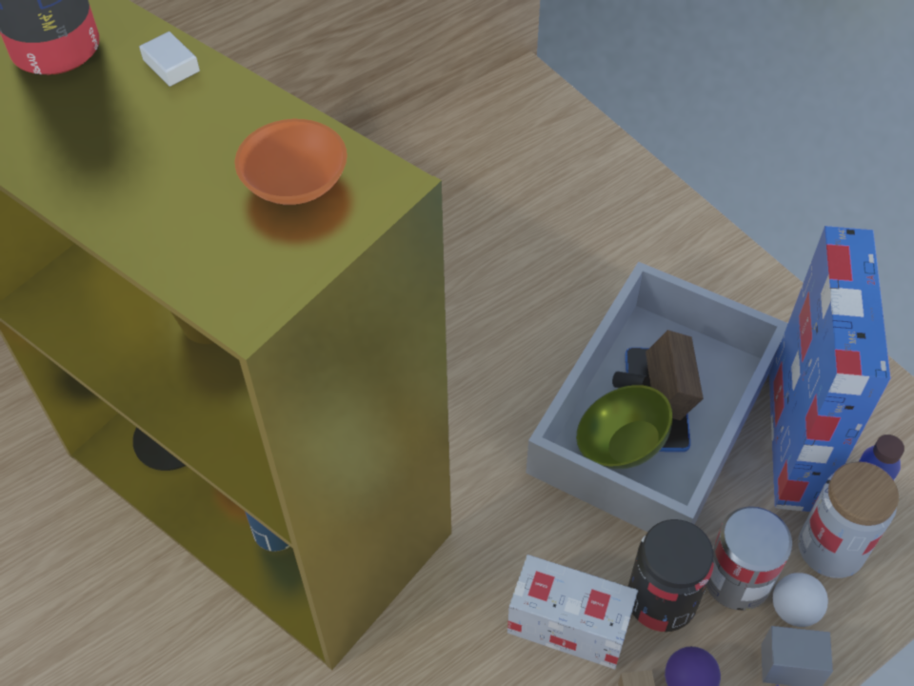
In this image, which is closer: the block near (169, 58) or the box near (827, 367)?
the block

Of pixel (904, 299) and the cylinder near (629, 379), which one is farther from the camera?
pixel (904, 299)

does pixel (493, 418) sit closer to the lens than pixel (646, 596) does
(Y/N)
N

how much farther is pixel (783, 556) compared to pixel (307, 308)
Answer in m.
0.39 m

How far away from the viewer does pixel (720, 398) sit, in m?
1.42 m

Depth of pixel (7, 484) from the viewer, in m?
1.36 m

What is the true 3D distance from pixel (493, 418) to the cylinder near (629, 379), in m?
0.17 m

